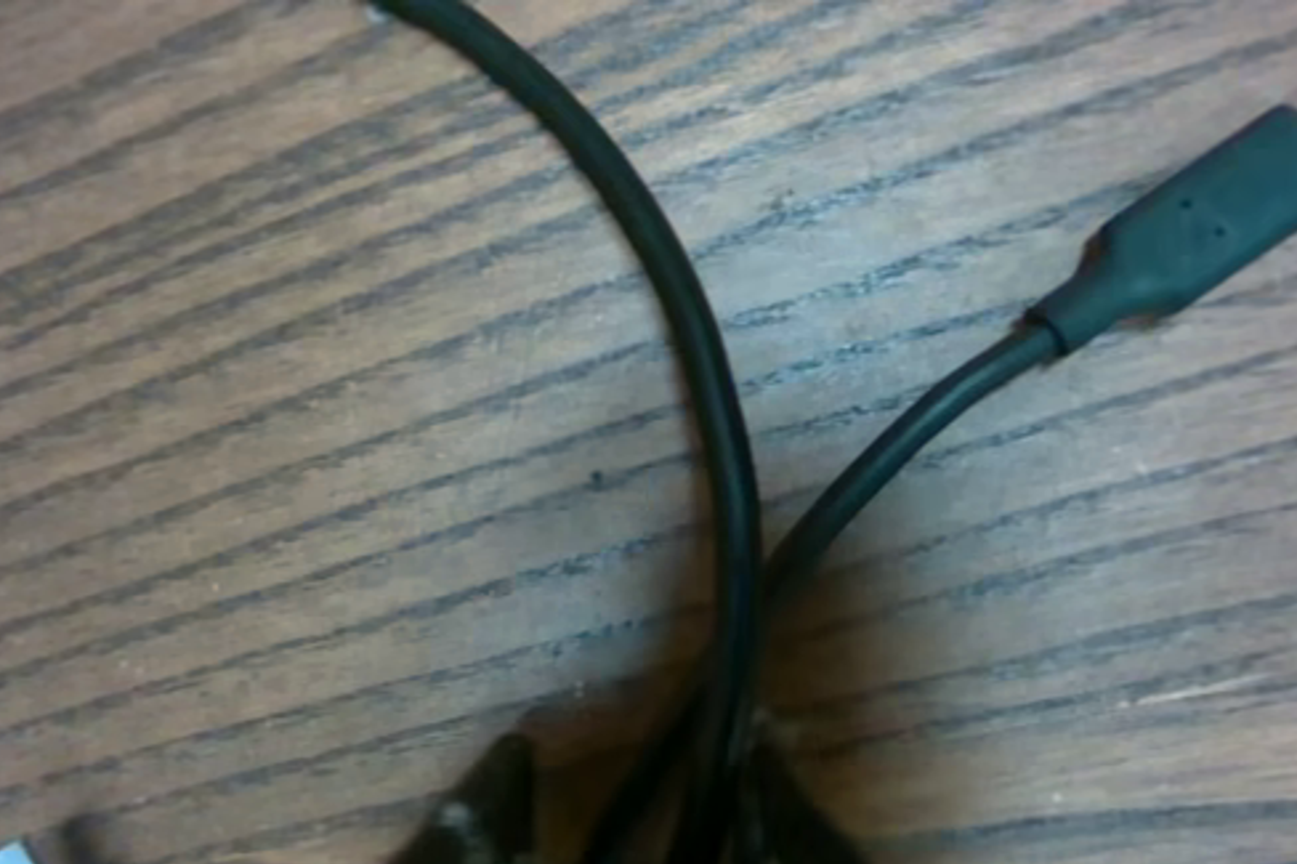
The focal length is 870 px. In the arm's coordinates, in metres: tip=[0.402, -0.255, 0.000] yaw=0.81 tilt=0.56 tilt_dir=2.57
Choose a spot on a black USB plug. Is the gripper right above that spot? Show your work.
Black USB plug: pixel (1285, 168)
Going straight down, the gripper lands at: (641, 777)
Error right in the image ≈ 0.069 m
Error up in the image ≈ 0.067 m
Image right, in the arm's axes = (cos(yaw), sin(yaw)) = (cos(0.81), sin(0.81)) = (0.689, 0.724)
Image up, in the arm's axes = (-sin(yaw), cos(yaw)) = (-0.724, 0.689)
Move = error right · image right + error up · image up = 0.069 · (0.689, 0.724) + 0.067 · (-0.724, 0.689) = (-0.001, 0.096) m
Goal = tip + move = (0.402, -0.255) + (-0.001, 0.096) = (0.401, -0.159) m
Length of the move = √((-0.001)² + 0.096²) = 0.096 m
Lined up (within 0.02 m)? 0.096 ≥ 0.02, so no
